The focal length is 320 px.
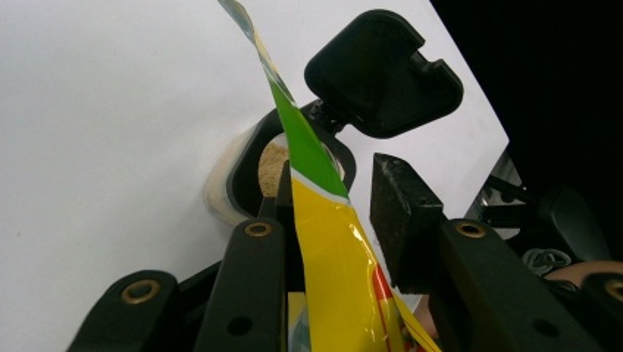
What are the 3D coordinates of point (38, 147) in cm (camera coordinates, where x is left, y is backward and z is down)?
(17.2, -19.9, -1.8)

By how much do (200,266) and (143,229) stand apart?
0.049 metres

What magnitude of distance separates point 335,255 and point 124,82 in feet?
0.731

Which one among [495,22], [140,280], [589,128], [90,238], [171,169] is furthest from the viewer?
[589,128]

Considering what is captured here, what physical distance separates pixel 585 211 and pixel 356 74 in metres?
0.428

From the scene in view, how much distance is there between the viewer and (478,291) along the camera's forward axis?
0.057m

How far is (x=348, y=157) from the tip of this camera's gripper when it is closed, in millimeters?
109

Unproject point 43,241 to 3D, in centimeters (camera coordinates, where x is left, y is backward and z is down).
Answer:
(16.6, -19.5, 4.0)

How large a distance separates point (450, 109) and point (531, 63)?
40.65 inches

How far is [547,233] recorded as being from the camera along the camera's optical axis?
393mm

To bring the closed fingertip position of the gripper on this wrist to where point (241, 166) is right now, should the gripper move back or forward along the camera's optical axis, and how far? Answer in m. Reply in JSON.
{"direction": "forward", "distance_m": 0.072}

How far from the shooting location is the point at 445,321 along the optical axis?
2.86 inches

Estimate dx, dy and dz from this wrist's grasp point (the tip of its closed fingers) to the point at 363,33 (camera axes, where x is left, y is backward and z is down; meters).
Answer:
(-0.016, -0.043, -0.072)

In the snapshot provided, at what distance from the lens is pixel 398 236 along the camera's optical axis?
8.6 centimetres

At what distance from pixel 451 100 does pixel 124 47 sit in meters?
0.226

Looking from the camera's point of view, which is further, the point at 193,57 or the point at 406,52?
the point at 193,57

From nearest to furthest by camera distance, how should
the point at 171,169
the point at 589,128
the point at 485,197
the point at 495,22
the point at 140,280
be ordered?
1. the point at 140,280
2. the point at 171,169
3. the point at 495,22
4. the point at 589,128
5. the point at 485,197

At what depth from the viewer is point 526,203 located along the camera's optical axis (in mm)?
1329

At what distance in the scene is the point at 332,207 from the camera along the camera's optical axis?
0.088 metres

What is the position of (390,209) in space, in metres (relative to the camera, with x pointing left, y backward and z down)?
(-0.023, -0.093, 0.010)

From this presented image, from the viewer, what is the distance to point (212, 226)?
248 millimetres

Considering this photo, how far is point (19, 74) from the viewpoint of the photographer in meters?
0.199

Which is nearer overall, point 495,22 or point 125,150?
point 125,150

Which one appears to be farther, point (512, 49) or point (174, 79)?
point (512, 49)

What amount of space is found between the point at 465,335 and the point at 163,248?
214 millimetres

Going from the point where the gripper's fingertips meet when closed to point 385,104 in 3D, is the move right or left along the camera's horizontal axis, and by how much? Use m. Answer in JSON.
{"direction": "right", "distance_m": 0.034}

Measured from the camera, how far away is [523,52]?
94.5cm
